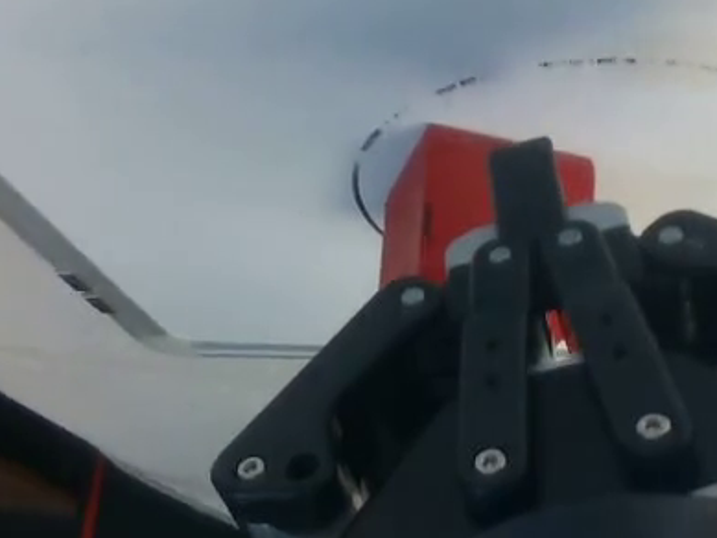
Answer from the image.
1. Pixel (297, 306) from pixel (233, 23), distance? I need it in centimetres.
18.9 cm
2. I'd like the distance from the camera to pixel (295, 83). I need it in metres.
0.304 m
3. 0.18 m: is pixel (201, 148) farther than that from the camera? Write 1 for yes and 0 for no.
1
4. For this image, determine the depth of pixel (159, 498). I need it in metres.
1.144 m
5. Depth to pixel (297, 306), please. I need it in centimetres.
45.7 cm
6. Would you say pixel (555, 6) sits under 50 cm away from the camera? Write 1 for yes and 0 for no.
1
